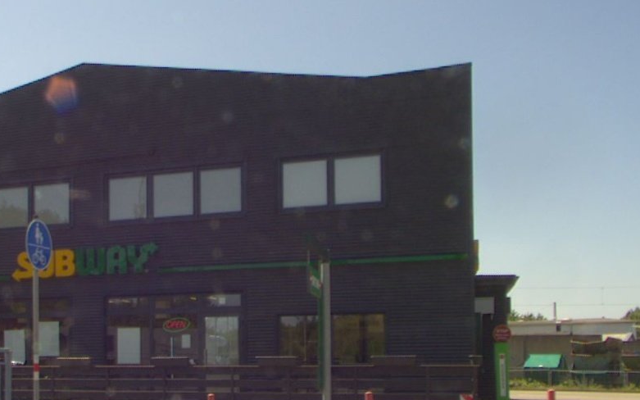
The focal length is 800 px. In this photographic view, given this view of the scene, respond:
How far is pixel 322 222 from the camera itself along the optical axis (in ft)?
61.1

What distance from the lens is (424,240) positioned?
18191 mm

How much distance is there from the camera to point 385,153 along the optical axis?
731 inches

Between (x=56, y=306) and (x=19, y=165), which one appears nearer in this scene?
(x=19, y=165)

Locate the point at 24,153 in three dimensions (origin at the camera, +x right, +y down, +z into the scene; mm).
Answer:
(-7582, -1261, 20141)

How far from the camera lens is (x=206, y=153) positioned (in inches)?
761

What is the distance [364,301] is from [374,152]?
3179 millimetres

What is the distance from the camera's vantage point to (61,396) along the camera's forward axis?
624 inches

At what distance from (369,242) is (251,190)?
2.94 metres

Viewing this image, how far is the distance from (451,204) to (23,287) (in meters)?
10.5

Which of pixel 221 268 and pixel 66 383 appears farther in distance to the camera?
pixel 221 268

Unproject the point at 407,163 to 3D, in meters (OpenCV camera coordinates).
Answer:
(1.82, -0.72, 18.56)

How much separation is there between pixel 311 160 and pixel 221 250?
2840 millimetres

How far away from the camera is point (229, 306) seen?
22604mm

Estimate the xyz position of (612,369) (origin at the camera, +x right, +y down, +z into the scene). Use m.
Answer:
(14.95, 8.62, 45.25)

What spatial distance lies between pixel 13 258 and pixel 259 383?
828 cm

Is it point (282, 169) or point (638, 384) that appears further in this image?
point (638, 384)

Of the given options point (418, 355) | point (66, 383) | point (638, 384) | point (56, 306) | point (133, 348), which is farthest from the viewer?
point (638, 384)

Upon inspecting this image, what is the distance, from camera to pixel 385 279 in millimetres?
18200

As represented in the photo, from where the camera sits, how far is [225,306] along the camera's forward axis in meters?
18.7

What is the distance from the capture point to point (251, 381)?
18214mm

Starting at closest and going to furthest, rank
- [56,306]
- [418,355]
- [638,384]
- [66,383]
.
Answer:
[66,383] → [418,355] → [56,306] → [638,384]

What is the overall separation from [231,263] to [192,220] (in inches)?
55.3
